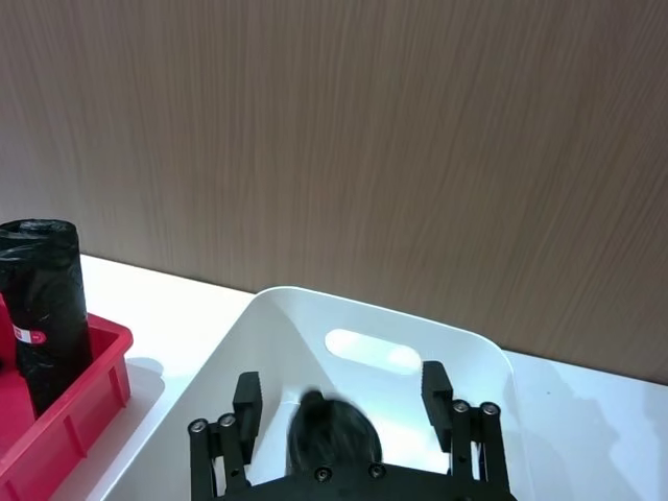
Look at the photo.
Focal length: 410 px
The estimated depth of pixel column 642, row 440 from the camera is 387 millimeters.
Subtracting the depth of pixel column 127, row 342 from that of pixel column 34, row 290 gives -53 millimeters.
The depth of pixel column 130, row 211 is 484 millimeters.
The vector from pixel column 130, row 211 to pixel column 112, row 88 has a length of 139 millimeters.
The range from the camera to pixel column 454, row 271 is 438 millimeters.
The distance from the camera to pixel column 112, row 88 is 411 millimeters.
